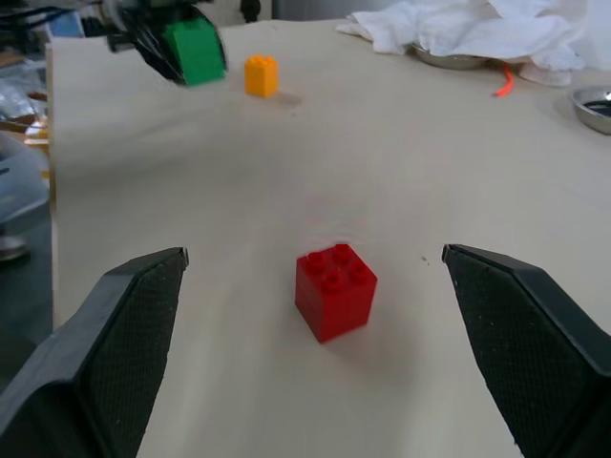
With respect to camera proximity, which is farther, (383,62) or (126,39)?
(383,62)

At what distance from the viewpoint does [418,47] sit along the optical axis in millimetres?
623

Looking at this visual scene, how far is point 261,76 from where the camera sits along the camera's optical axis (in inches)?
17.56

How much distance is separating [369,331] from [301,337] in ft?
0.119

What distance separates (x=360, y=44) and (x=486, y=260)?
2.282 ft

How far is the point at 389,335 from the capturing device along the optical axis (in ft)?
0.641

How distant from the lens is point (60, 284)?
8.50 inches

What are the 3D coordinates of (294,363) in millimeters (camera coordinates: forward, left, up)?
(182, 3, -66)

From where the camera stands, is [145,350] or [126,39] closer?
[145,350]

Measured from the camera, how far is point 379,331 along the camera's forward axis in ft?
0.648

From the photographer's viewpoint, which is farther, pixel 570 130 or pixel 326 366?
pixel 570 130

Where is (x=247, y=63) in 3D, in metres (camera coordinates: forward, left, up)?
(0.447, 0.062, 0.193)

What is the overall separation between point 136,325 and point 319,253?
124 mm

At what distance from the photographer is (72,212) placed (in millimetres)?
269

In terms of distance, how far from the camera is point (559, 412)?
0.061m

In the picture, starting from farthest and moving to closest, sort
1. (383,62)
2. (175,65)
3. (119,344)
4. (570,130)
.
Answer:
(383,62) > (570,130) > (175,65) > (119,344)

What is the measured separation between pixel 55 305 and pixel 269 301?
0.117 metres

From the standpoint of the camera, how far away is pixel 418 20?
645 millimetres

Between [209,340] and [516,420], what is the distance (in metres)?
0.148

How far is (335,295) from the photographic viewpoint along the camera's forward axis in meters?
0.171

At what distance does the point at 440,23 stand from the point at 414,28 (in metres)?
0.059

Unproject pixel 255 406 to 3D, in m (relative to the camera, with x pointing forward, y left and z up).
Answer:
(0.163, 0.020, -0.079)

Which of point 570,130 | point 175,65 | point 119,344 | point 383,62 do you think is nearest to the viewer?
point 119,344
